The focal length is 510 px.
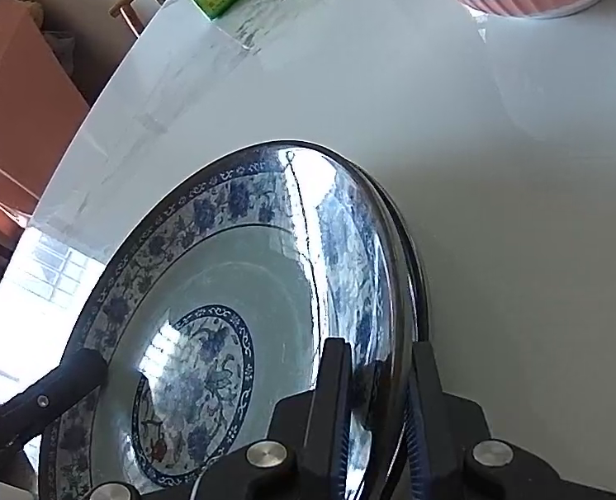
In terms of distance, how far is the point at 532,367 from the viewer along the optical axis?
0.432 ft

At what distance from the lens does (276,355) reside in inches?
6.70

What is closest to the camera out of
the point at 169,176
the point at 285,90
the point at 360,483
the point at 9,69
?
the point at 360,483

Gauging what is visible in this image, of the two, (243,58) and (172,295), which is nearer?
(172,295)

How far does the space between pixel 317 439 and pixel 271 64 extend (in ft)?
0.94

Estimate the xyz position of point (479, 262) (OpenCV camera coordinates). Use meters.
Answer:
(0.055, 0.004, 0.159)

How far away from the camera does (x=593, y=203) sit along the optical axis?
0.14 m

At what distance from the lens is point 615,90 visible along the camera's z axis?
0.15 meters

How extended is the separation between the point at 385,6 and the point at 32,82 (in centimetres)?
215.7

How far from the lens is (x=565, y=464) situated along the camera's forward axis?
0.11 m

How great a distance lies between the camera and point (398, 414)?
0.355 ft

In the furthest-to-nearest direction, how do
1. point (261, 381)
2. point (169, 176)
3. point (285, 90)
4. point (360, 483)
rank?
point (169, 176)
point (285, 90)
point (261, 381)
point (360, 483)

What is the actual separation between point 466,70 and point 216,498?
19.4 cm

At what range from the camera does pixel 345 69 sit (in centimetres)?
26.5

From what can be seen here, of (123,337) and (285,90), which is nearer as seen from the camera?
(123,337)

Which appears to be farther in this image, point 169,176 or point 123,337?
point 169,176

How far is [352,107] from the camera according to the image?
0.24 meters

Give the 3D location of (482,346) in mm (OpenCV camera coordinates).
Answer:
(52, 30, 145)

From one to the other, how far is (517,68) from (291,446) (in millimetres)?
170

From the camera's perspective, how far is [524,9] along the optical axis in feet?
0.55

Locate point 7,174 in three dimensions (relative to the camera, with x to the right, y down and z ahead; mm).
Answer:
(-1309, -303, 1910)

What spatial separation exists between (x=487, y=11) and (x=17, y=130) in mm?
2226

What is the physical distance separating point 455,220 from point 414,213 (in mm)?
18
